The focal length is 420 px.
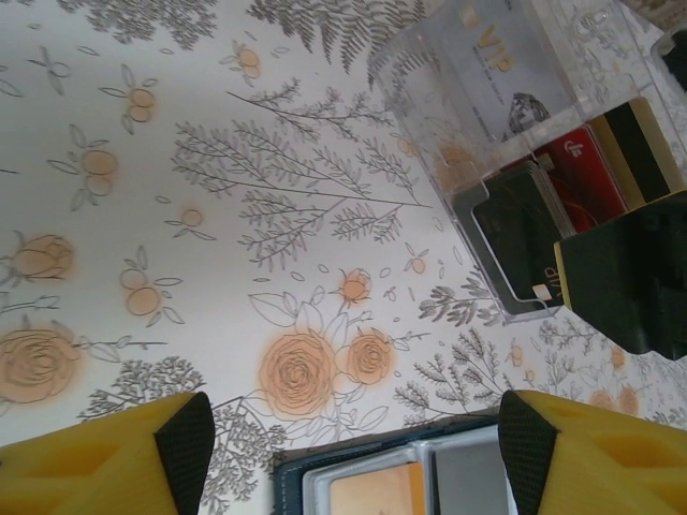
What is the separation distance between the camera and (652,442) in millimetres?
67

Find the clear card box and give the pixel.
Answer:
[506,97]

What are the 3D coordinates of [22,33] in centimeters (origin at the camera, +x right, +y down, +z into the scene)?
(-13.3, -9.2, 16.9)

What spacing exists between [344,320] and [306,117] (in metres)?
0.114

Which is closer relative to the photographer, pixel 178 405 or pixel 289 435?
pixel 178 405

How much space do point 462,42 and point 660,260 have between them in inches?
7.21

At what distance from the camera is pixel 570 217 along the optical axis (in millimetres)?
258

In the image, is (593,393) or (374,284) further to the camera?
(593,393)

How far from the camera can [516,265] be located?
0.264 metres

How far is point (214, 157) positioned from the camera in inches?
7.92

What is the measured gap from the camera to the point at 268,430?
0.625ft

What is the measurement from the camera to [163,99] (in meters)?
0.194

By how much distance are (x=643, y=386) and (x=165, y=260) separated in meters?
0.399

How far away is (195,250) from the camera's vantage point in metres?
0.189

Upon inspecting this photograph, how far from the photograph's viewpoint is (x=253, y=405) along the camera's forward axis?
0.189 meters

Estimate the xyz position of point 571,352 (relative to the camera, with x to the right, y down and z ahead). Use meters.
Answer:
(0.172, 0.072, 0.317)

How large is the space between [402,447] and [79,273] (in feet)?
0.556

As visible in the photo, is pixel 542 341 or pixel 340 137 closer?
pixel 340 137
